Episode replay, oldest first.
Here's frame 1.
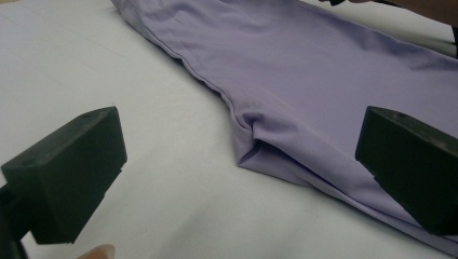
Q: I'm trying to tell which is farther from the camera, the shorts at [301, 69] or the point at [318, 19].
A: The point at [318, 19].
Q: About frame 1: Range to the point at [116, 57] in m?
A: 0.227 metres.
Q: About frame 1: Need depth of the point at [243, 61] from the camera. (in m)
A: 0.240 metres.
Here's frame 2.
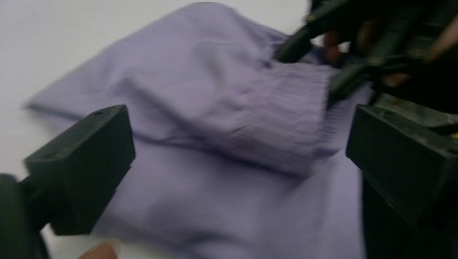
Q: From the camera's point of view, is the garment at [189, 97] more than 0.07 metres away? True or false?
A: True.
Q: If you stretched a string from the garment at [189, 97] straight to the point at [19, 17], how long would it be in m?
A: 0.239 metres.
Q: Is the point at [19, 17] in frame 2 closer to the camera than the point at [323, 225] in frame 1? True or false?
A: False.
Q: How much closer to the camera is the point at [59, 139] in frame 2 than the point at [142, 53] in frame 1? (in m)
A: 0.170 metres.
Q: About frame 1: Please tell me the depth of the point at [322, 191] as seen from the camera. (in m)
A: 0.139 metres.
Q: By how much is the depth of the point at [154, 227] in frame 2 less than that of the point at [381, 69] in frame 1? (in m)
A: 0.141 metres.
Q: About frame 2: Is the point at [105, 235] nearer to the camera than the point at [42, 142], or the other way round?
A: The point at [105, 235].
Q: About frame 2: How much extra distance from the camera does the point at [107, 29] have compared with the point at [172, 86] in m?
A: 0.086 metres.
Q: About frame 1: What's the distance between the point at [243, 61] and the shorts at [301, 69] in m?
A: 0.060 metres.
